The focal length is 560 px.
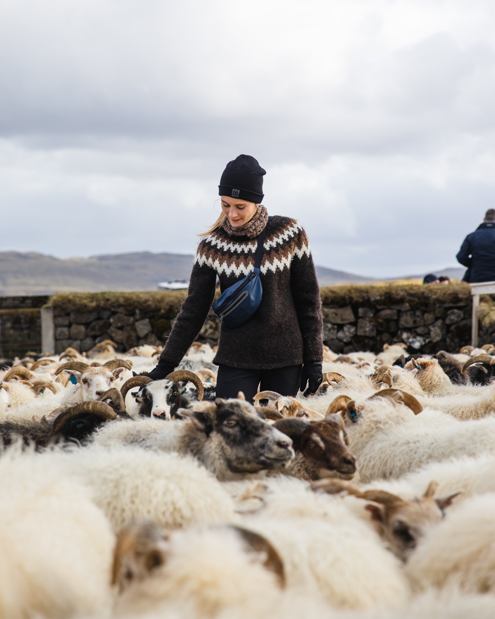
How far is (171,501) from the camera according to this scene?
235 cm

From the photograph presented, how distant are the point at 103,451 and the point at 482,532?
176 centimetres

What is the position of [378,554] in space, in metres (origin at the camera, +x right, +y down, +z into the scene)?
(0.49, 0.92, 2.11)

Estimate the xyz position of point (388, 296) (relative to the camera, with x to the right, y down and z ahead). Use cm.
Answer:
(376, -34, 1497)

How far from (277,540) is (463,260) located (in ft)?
40.8

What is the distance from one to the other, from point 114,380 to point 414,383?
3341 millimetres

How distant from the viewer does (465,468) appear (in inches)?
115

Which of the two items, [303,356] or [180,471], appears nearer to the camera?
[180,471]

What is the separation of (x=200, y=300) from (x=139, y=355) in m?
7.30

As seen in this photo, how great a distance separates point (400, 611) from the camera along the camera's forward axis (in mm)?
1743

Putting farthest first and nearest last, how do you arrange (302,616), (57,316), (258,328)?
1. (57,316)
2. (258,328)
3. (302,616)

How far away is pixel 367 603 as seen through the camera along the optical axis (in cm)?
188

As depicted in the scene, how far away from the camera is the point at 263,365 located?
4277 mm

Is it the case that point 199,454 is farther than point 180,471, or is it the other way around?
point 199,454

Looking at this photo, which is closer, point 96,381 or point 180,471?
point 180,471

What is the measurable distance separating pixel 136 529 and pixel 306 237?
295cm

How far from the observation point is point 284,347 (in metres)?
4.29

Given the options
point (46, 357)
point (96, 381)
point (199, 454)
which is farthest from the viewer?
point (46, 357)

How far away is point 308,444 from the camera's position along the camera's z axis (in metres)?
3.18

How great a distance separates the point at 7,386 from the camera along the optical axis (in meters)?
6.77

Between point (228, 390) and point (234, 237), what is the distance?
1197mm

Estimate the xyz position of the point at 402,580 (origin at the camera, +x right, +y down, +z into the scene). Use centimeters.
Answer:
(57, 100, 206)

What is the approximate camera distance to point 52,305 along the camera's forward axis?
14.9 m
